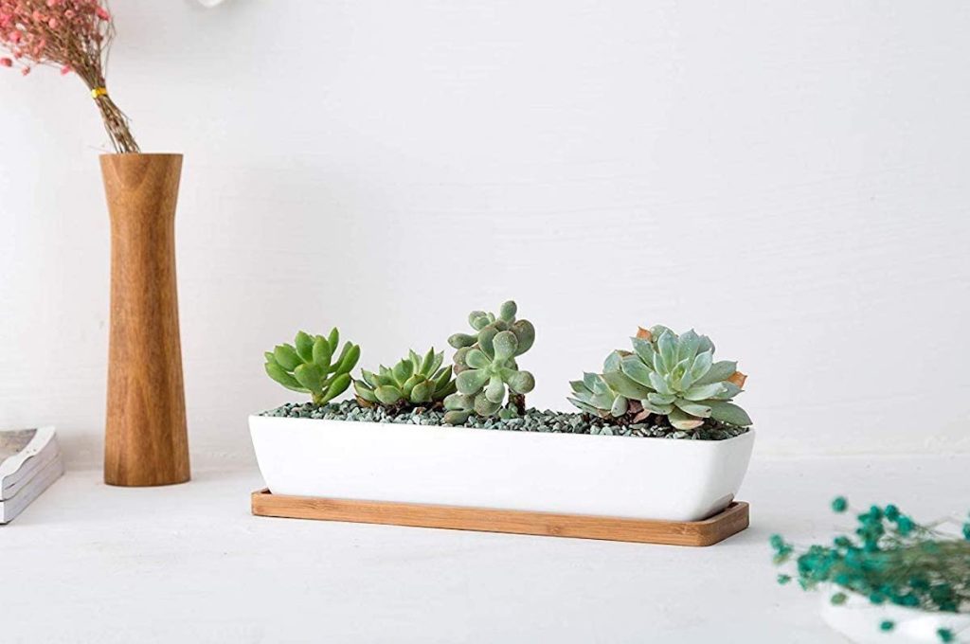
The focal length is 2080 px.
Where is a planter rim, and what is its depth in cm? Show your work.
Location: (497, 430)
Edges: (249, 418), (754, 434)
Apparent size = sqrt((754 - 249)^2 + (434 - 418)^2) = 505 px
Physical size ≈ 27.0 cm
Depth = focal length * physical size / apparent size = 2080 * 27.0 / 505 = 111.2 cm
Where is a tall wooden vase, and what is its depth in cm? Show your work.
Location: (145, 323)
Edges: (142, 154), (148, 483)
Apparent size = sqrt((148 - 142)^2 + (483 - 154)^2) = 329 px
Physical size ≈ 20.1 cm
Depth = focal length * physical size / apparent size = 2080 * 20.1 / 329 = 127.1 cm
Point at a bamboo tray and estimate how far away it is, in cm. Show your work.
Location: (509, 521)
Edges: (252, 506), (741, 528)
Apparent size = sqrt((741 - 252)^2 + (528 - 506)^2) = 489 px
Physical size ≈ 25.8 cm
Depth = focal length * physical size / apparent size = 2080 * 25.8 / 489 = 109.7 cm
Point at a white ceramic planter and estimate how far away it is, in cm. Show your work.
Location: (501, 467)
Edges: (257, 455), (742, 478)
Apparent size = sqrt((742 - 257)^2 + (478 - 455)^2) = 486 px
Physical size ≈ 25.5 cm
Depth = focal length * physical size / apparent size = 2080 * 25.5 / 486 = 109.1 cm
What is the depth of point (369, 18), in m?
1.346
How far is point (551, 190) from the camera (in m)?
1.342
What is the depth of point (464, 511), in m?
1.102
